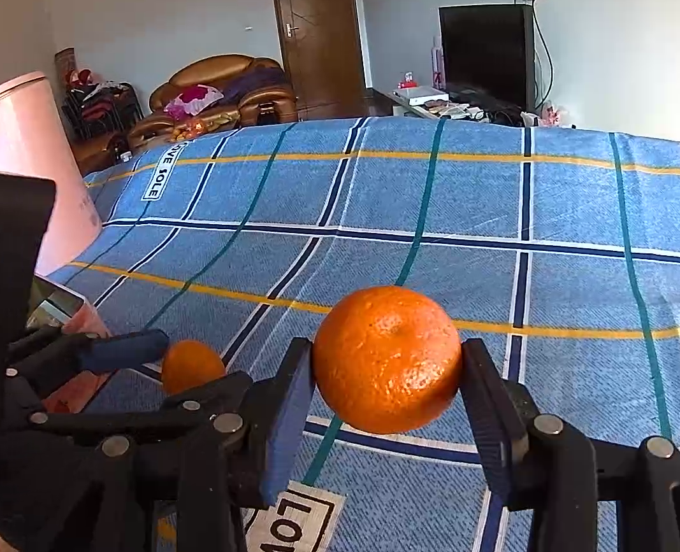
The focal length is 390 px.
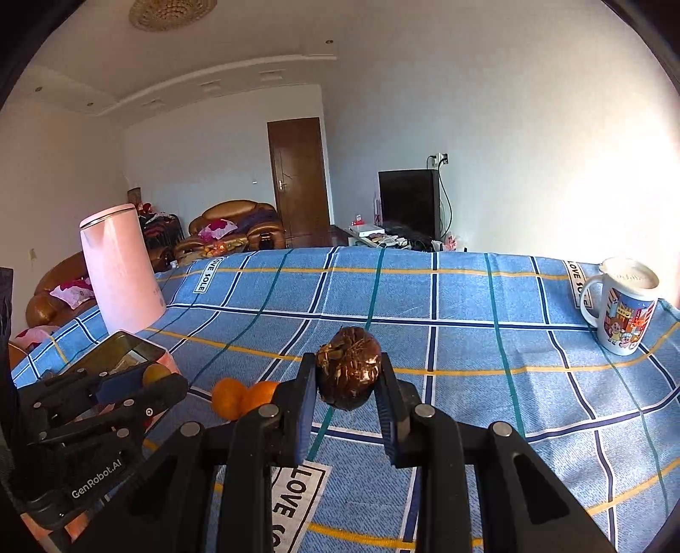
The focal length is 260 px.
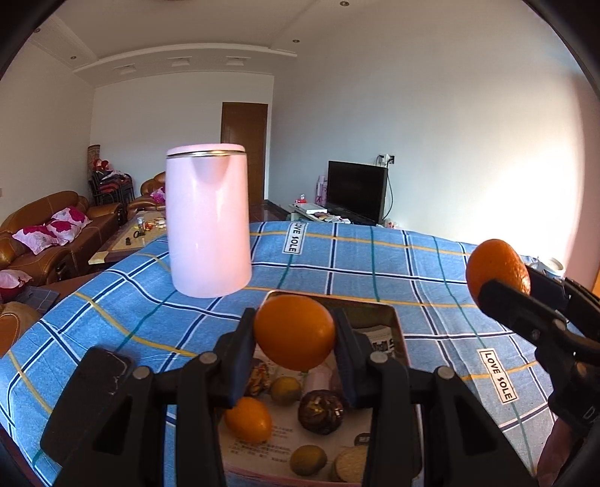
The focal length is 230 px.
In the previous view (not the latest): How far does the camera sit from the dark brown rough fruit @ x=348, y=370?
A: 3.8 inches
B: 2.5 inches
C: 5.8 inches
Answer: A
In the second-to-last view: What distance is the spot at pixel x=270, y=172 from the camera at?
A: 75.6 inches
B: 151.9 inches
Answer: B
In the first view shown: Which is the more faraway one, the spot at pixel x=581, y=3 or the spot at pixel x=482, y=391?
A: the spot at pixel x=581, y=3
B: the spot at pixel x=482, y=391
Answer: A
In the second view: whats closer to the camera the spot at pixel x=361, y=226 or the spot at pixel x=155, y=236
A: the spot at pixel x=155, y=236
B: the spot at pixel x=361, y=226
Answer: B
